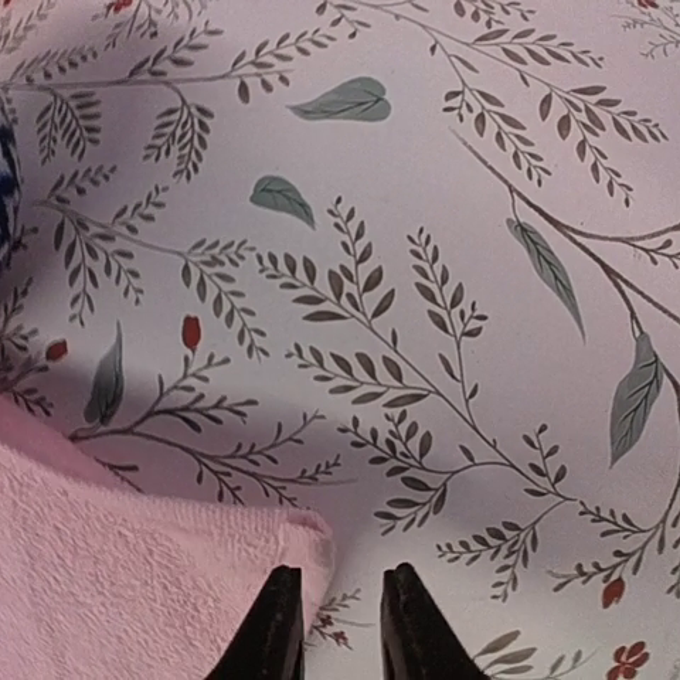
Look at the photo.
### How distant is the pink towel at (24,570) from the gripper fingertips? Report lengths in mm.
I estimate 123 mm.

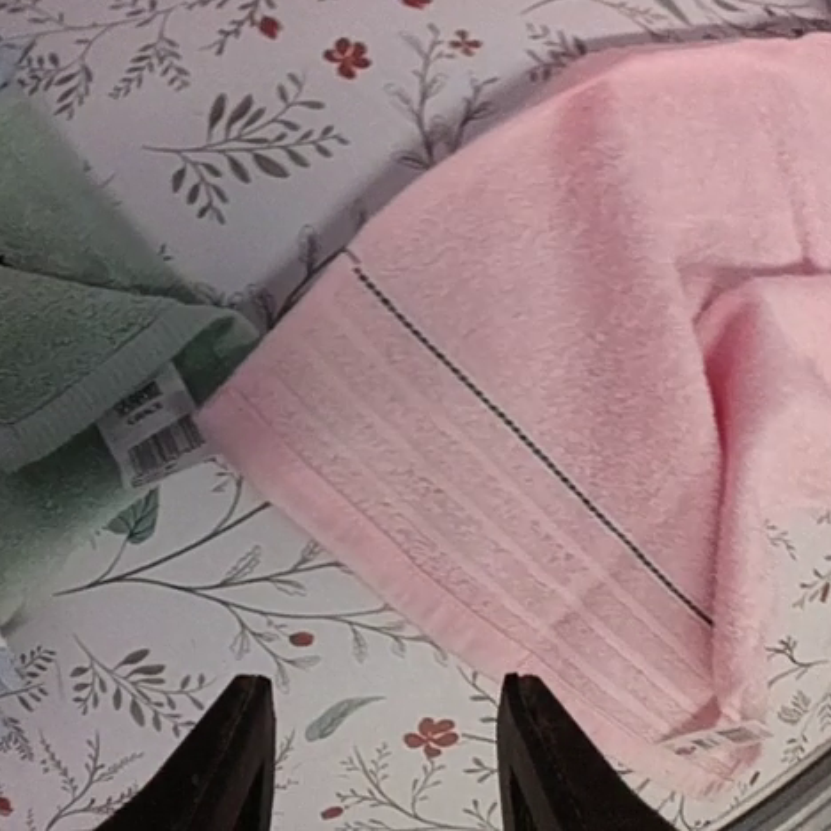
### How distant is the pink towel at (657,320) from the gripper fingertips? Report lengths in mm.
I estimate 170 mm.

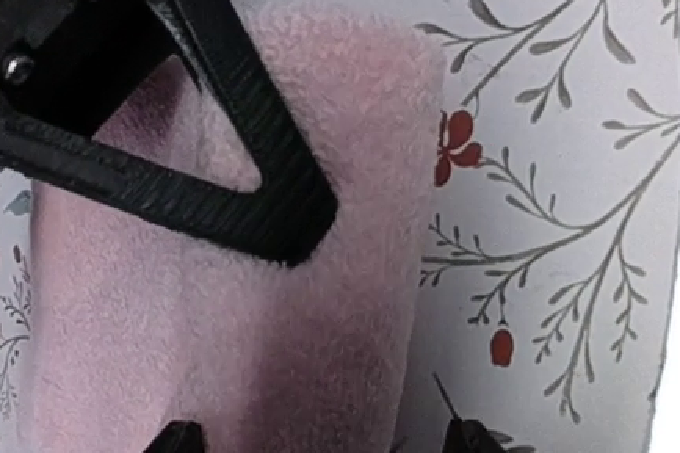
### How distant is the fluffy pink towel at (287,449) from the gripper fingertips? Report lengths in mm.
I estimate 7 mm.

